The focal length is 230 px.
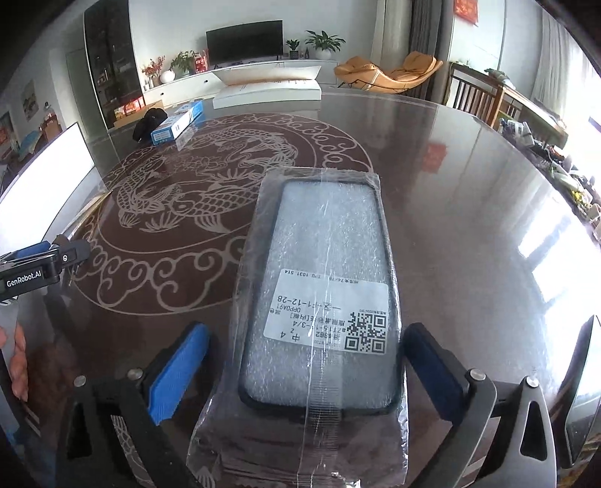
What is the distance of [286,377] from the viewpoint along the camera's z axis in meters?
0.090

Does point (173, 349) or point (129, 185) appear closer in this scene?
point (173, 349)

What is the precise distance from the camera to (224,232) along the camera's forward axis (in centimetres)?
16.4

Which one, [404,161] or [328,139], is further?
[328,139]

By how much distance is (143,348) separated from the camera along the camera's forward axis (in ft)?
0.360

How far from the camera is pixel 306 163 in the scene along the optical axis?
0.720ft

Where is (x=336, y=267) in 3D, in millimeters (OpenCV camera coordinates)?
(17, 5, 123)

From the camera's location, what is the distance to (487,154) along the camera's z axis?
285 mm

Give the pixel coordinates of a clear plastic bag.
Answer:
[318,295]

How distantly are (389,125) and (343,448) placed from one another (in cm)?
38.7

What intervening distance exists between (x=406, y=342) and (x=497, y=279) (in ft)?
0.370

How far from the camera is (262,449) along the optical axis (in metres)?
0.076

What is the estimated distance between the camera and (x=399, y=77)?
1.423 m

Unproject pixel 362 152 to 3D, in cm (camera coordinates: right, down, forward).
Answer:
(6.6, -11.9, 23.7)

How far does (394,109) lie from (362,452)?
1.664 ft

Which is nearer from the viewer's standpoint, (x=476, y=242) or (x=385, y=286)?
(x=385, y=286)

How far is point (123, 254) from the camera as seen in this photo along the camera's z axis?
15.2 cm

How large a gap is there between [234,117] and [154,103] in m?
2.875
